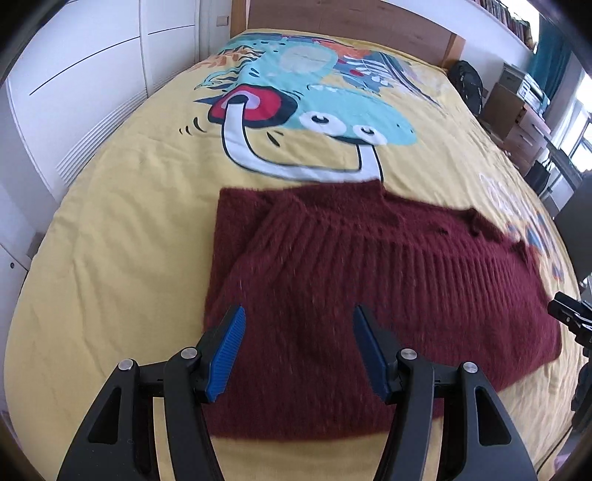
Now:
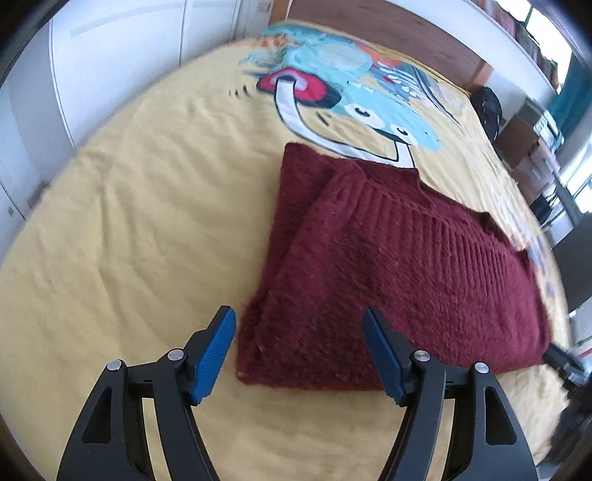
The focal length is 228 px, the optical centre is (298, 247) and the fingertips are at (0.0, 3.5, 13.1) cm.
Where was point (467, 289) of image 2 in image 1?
[439, 319]
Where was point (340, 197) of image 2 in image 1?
[268, 247]
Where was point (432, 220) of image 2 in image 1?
[390, 246]
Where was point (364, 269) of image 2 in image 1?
[295, 328]
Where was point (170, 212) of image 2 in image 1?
[128, 283]
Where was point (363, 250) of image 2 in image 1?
[294, 306]
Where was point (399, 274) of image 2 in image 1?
[340, 325]
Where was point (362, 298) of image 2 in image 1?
[292, 360]
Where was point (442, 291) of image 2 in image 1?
[401, 332]
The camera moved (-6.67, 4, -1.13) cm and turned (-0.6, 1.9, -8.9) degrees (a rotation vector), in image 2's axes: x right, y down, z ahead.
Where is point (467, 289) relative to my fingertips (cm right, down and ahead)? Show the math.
In image 1: (439, 319)
Lens distortion: too large to triangulate
Depth ≈ 19.0 cm
Right of the camera ≈ 18.0 cm
Down from the camera ≈ 4.5 cm
From the fingertips = (right, down, depth) − fingertips = (18.0, 4.5, 19.0) − (0.0, 3.5, 13.1) = (18.0, 1.0, 5.9) cm
If I closed now, would that point be between the fingertips? no
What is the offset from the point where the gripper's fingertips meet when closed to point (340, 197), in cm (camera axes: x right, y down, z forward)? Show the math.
In image 1: (268, 247)
Lens distortion: small
With the camera's turn undone = (268, 247) rotated by (0.6, -1.9, 8.9) degrees = (261, 239)
Disparity in x = 261 − 340 = -79 px
Pixels from centre = 261 − 298 = -37 px
Depth = (focal length × move right − pixels from centre × move ahead) / disparity = (228 × (-6.67) − (-37) × (-1.13)) / (-79) = (-1520.76 − 41.81) / (-79) = -1562.57 / (-79) = 19.8 cm
Right of the camera = (x − centre x) × depth / focal length = (340 − 298) × 19.8 / 228 = 3.6 cm
Down from the camera = (y − centre y) × depth / focal length = (197 − 247) × 19.8 / 228 = -4.3 cm
From the fingertips = (right, down, depth) − fingertips = (3.6, -4.3, 19.8) − (0.0, 3.5, 13.1) = (3.6, -7.8, 6.7) cm
If I closed now, would that point be between the fingertips? no
